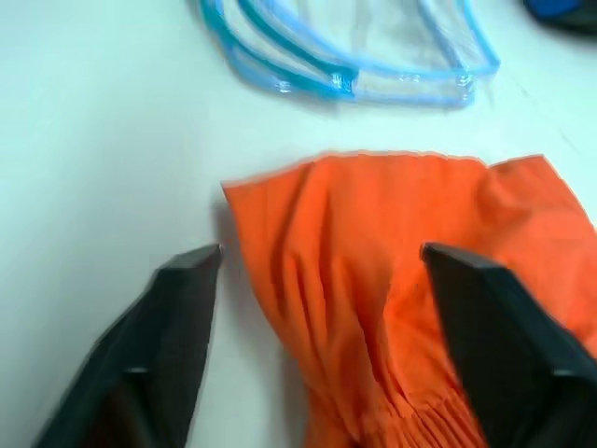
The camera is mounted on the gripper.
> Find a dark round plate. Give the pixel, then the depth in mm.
Not in frame
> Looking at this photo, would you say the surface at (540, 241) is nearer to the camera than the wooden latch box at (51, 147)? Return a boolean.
Not in frame
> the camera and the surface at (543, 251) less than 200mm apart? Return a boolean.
True
